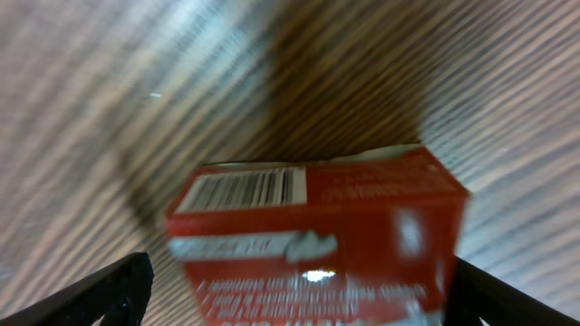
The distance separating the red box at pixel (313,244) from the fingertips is 0.032 m.
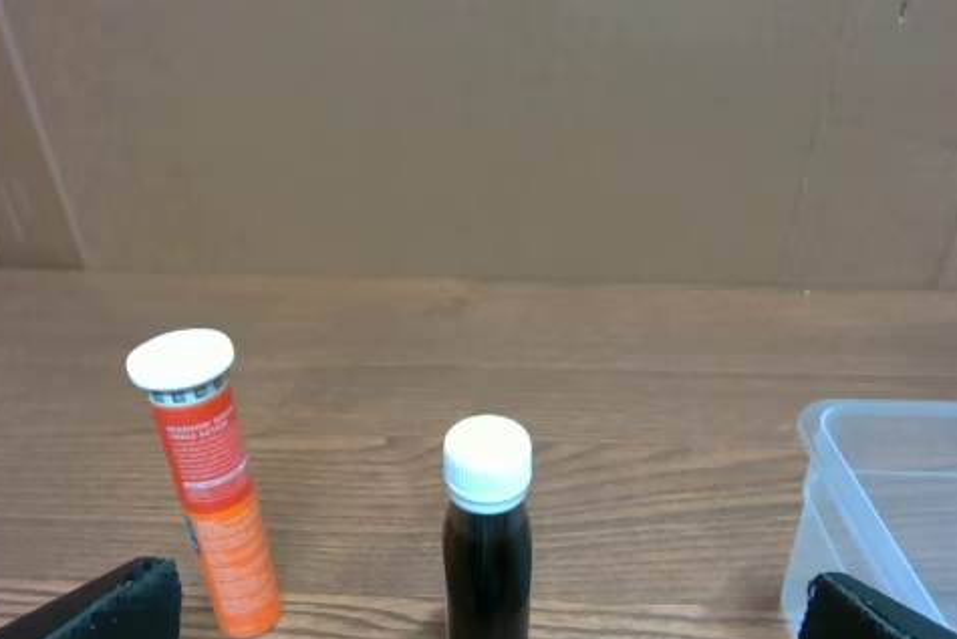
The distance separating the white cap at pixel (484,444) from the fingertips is 0.119 m.
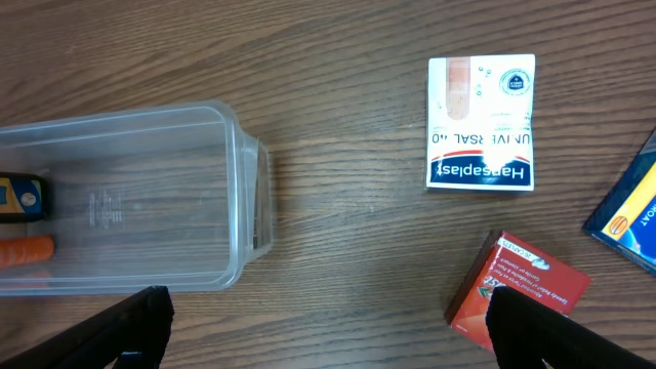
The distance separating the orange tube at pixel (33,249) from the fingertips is 0.398 m.
